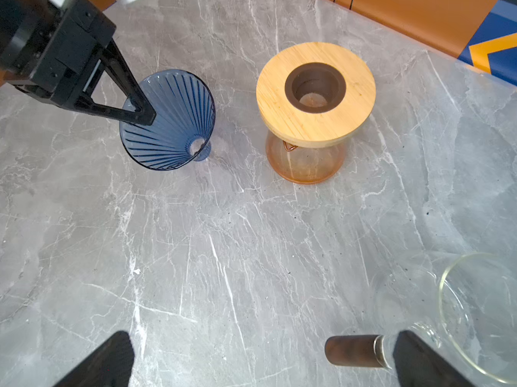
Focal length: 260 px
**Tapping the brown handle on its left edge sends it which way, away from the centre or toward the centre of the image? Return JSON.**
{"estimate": "away from the centre"}

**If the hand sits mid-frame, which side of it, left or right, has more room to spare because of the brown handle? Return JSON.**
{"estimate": "left"}

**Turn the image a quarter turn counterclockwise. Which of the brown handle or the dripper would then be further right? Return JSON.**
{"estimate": "the brown handle"}

